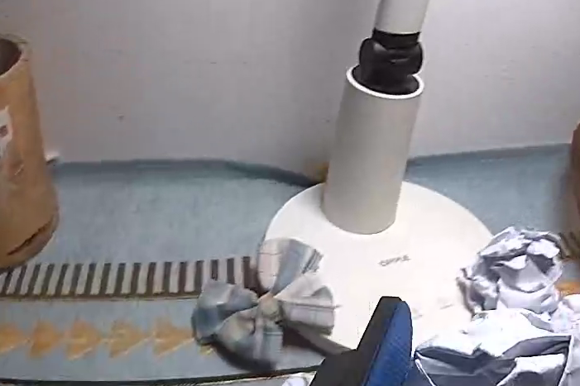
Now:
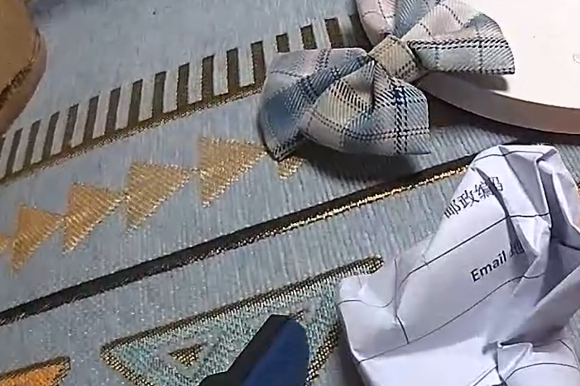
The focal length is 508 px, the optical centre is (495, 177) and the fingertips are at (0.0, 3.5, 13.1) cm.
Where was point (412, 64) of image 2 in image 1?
[278, 312]
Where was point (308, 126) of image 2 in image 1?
[218, 333]
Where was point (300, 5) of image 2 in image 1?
[231, 240]
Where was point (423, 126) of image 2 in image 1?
[278, 349]
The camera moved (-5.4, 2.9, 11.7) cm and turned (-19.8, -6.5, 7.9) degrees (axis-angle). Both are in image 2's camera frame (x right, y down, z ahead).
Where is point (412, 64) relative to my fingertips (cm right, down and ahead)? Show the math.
Match in image 1: (278, 312)
Lens distortion: too large to triangulate
Depth by eye ≈ 14.4 cm
Right of the camera = (x − centre x) × depth ÷ focal length = (412 − 495) × 14.4 ÷ 508 = -2.4 cm
Down from the camera = (y − centre y) × depth ÷ focal length = (64 − 177) × 14.4 ÷ 508 = -3.2 cm
From the fingertips = (right, down, depth) − fingertips = (-2.4, -3.2, 14.4) − (0.0, 3.5, 13.1) = (-2.4, -6.7, 1.3) cm
Would closing now pinch that exact spot? no
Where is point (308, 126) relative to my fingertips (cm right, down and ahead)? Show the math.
Match in image 1: (218, 333)
Lens distortion: too large to triangulate
Depth by eye ≈ 14.0 cm
Right of the camera ≈ -5.4 cm
Down from the camera ≈ -1.5 cm
From the fingertips = (right, down, depth) − fingertips = (-5.4, -1.5, 14.0) − (0.0, 3.5, 13.1) = (-5.4, -5.0, 0.9) cm
Would closing now pinch that exact spot? no
